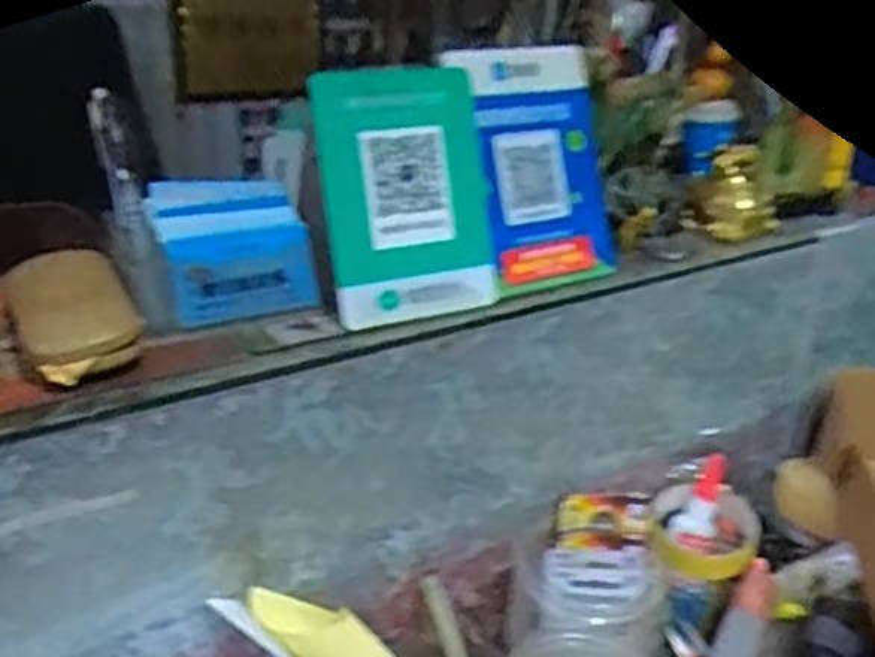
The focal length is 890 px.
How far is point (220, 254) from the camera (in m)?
0.576
